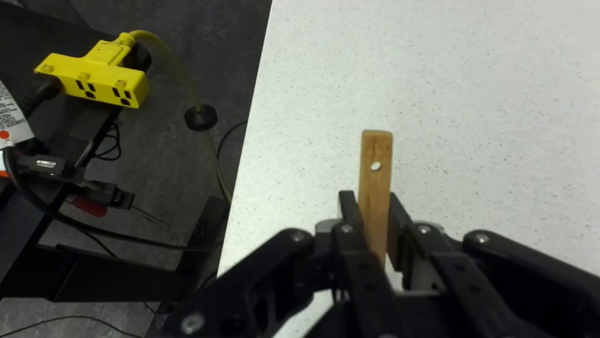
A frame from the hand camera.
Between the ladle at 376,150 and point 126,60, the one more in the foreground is the ladle at 376,150.
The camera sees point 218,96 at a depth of 140.5 centimetres.
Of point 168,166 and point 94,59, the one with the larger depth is point 168,166.
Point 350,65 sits 41.5 centimetres from the camera.
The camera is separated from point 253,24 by 153.7 centimetres.
